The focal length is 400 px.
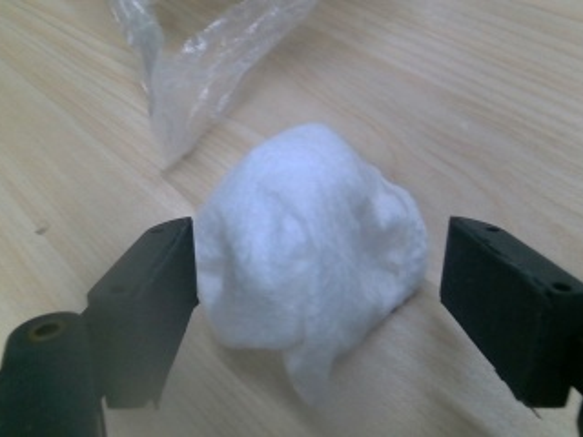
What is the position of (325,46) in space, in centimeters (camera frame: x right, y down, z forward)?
(1.5, -7.7, 17.7)

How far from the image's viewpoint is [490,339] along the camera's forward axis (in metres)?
0.080

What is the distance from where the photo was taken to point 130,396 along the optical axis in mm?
67

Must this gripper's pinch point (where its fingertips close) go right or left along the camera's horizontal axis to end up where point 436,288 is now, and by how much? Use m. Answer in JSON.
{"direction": "right", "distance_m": 0.037}

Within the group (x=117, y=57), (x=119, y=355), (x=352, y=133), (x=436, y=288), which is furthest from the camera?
(x=117, y=57)

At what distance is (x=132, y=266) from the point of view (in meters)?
0.074

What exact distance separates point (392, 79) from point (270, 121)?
53 millimetres

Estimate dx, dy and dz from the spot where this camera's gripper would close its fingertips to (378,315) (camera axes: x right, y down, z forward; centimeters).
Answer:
(1.8, 1.9, 0.0)

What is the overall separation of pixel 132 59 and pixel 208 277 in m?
0.143

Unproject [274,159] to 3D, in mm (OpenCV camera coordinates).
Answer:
(-5, -15, 103)

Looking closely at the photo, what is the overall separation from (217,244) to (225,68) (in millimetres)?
88

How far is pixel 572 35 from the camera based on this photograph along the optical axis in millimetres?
164

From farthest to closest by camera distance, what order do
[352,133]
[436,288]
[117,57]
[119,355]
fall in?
[117,57], [352,133], [436,288], [119,355]

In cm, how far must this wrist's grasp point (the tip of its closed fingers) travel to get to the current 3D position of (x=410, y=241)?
2.8

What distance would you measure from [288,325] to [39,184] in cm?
12.7

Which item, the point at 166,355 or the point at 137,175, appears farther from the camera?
the point at 137,175

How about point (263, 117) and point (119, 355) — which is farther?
point (263, 117)

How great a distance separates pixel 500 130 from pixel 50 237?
0.172 meters

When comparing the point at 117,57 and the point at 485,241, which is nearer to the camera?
the point at 485,241

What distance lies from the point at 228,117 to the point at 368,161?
61 millimetres

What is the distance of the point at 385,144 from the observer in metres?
0.148

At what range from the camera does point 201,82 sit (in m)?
0.149

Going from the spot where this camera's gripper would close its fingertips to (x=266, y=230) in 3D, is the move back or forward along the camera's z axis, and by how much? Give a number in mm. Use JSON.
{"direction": "back", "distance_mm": 20}

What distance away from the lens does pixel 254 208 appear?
96 millimetres

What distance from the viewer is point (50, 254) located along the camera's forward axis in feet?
0.469

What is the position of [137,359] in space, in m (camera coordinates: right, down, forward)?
(-0.026, 0.024, 0.066)

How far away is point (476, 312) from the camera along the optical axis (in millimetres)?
85
